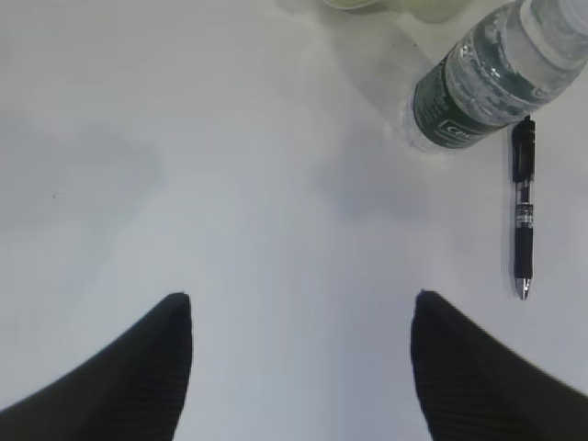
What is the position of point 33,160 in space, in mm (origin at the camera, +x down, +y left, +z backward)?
(-32, 181, -318)

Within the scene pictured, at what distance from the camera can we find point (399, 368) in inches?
12.84

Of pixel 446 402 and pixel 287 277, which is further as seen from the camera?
pixel 287 277

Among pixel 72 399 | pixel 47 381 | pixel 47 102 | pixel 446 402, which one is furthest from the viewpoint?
pixel 47 102

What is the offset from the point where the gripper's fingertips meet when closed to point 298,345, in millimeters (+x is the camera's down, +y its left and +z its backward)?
(67, -1, -200)

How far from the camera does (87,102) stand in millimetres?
327

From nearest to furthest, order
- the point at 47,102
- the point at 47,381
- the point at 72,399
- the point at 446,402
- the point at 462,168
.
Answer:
the point at 72,399, the point at 446,402, the point at 47,381, the point at 47,102, the point at 462,168

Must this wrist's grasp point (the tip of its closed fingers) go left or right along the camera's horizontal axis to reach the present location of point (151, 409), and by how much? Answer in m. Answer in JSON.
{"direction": "left", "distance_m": 0.031}

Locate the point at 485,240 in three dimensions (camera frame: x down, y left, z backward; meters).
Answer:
(0.026, -0.146, -0.347)

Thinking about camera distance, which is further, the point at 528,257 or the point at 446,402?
the point at 528,257

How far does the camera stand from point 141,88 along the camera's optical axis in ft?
1.09

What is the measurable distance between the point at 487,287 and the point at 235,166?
0.21 m

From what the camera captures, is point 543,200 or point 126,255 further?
point 543,200

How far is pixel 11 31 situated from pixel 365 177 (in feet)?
0.91

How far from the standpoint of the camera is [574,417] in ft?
0.22

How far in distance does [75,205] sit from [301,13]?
0.725ft

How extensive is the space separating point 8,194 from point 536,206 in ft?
1.27

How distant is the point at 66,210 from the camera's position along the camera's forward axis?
12.43 inches

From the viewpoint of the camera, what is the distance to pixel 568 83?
23.4 cm

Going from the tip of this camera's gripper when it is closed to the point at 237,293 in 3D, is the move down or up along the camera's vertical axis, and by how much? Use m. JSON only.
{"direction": "down", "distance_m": 0.030}

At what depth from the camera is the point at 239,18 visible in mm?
348

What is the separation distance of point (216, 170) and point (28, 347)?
171mm

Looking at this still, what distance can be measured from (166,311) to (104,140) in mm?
255

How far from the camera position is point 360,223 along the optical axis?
0.34 meters

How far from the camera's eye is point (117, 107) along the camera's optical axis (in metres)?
0.33

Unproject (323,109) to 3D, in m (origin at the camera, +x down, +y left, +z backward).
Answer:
(-0.074, -0.023, -0.346)

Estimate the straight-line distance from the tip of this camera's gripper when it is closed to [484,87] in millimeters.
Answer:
189
